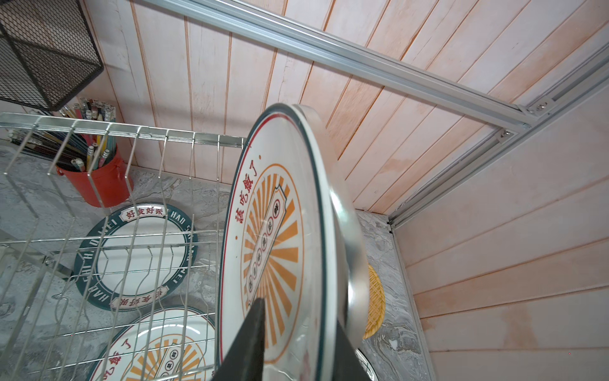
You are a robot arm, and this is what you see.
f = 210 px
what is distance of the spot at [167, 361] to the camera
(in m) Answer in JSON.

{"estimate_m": 0.353}

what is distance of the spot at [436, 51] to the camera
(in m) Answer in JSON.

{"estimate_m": 0.348}

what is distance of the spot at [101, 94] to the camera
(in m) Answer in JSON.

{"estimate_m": 0.415}

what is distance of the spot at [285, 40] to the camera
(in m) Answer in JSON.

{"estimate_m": 0.307}

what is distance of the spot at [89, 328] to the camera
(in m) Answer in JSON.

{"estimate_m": 0.351}

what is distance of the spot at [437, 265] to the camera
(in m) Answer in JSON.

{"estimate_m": 0.557}

